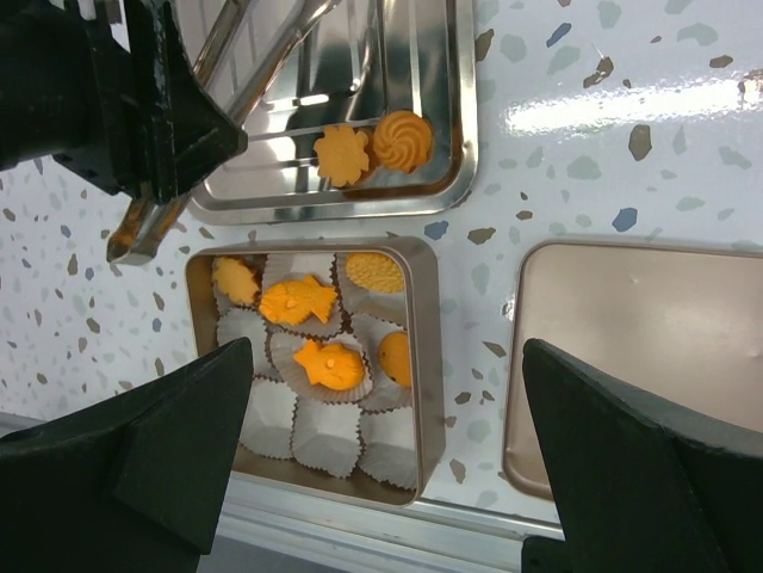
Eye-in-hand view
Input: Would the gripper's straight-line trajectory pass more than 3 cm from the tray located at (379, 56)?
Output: no
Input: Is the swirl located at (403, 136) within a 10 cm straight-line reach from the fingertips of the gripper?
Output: no
